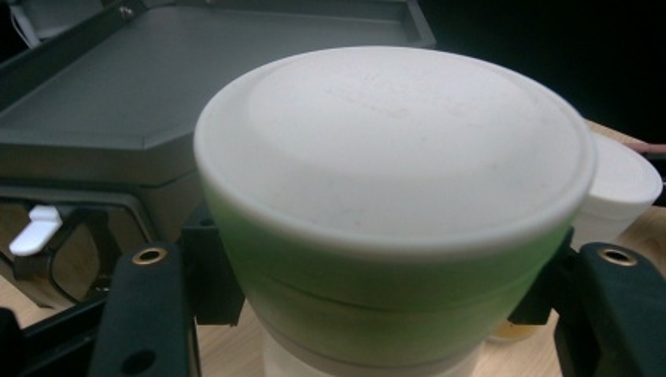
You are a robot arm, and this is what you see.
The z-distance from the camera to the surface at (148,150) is 11.9 centimeters.
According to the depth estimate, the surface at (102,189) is 13.1 centimeters from the camera.
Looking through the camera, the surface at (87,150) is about 11.8 centimeters away.
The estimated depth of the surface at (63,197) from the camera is 12.9 centimeters.
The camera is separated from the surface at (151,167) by 12.4 centimeters.
